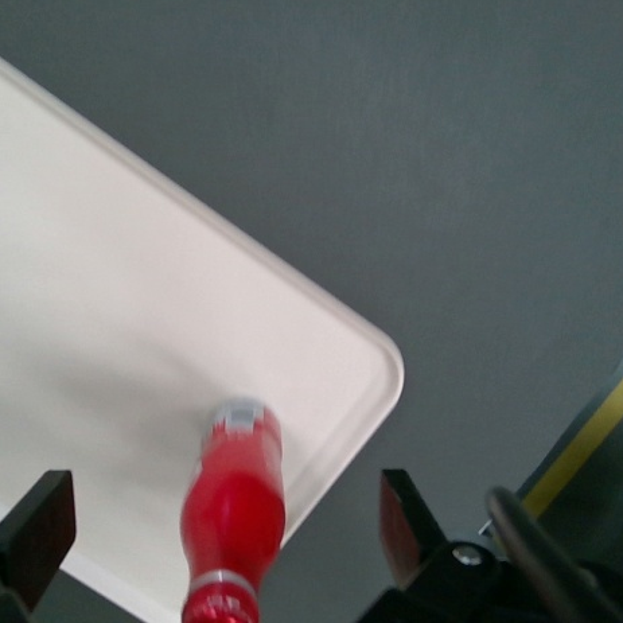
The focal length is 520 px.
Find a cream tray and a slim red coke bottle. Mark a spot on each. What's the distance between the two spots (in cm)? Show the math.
Cream tray: at (19, 327), depth: about 33.8 cm
Slim red coke bottle: at (236, 513), depth: about 22.9 cm
Difference across the image: about 16.5 cm
Depth difference = 33.8 - 22.9 = 10.9 cm
Distance = sqrt(difference across the image^2 + depth difference^2) = sqrt(16.5^2 + 10.9^2) = 19.8 cm
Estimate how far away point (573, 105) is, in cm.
31.7
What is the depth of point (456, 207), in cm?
32.7
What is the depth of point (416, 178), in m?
0.324
